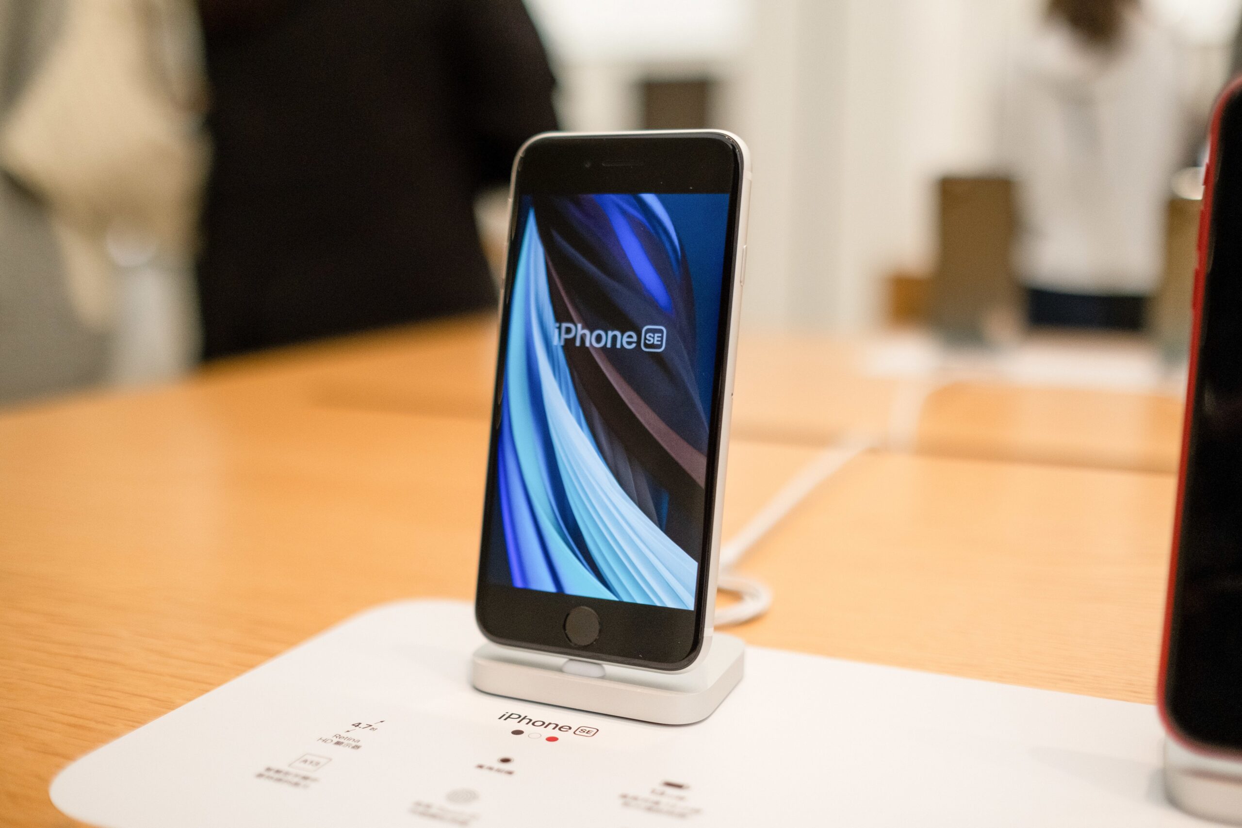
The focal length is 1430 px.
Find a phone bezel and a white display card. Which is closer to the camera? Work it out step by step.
Phone bezel: pixel (624, 175), depth ~ 36.6 cm
White display card: pixel (590, 766), depth ~ 32.9 cm
Compare the depths: 32.9 < 36.6
Answer: white display card
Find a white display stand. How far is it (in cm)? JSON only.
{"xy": [612, 682], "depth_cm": 35.2}
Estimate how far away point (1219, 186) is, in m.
0.31
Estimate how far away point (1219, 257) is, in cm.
31.0
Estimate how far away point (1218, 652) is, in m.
0.31
